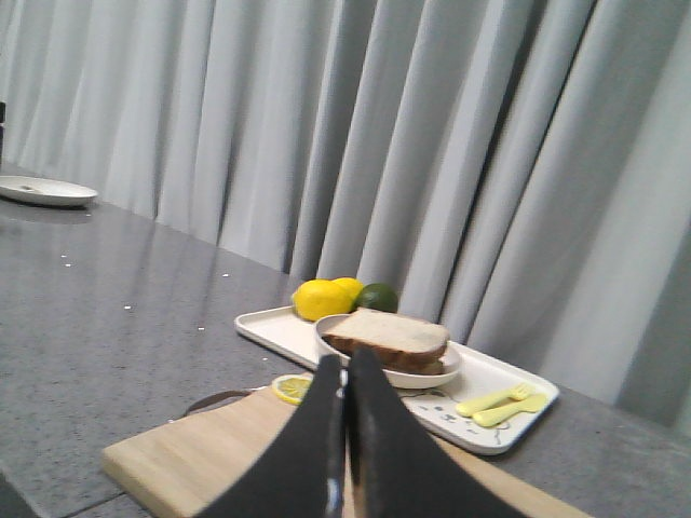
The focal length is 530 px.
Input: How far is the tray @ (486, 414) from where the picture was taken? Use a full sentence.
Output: In camera coordinates, the tray @ (486, 414) has a depth of 0.577 m.
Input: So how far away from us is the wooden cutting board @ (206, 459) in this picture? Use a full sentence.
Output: The picture puts the wooden cutting board @ (206, 459) at a depth of 0.388 m.
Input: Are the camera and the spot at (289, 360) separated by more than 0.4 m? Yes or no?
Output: yes
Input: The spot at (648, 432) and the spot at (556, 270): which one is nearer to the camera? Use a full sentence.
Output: Comparing the spot at (648, 432) and the spot at (556, 270), the smaller distance from the camera belongs to the spot at (648, 432).
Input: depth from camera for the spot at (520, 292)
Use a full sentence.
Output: The distance between the lens and the spot at (520, 292) is 0.814 m.
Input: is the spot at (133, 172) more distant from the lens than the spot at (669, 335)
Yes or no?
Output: yes
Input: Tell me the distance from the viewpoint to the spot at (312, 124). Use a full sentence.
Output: Measured from the camera, the spot at (312, 124) is 1.049 m away.
